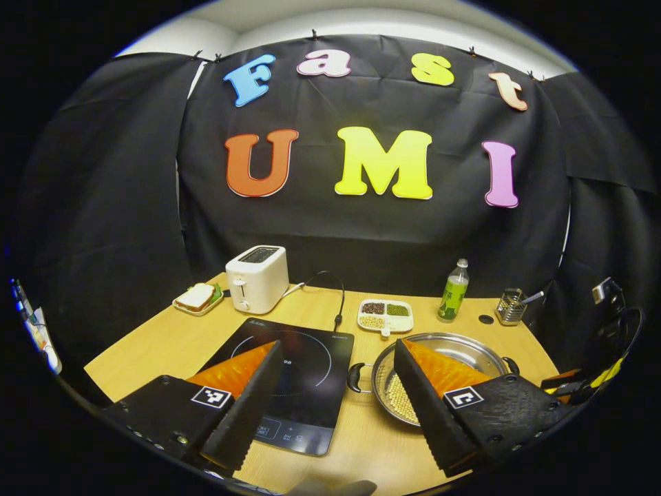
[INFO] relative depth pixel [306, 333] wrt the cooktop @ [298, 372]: 4.6 inches.
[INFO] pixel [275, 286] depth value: 23.9 inches.
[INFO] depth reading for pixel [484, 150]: 22.6 inches.
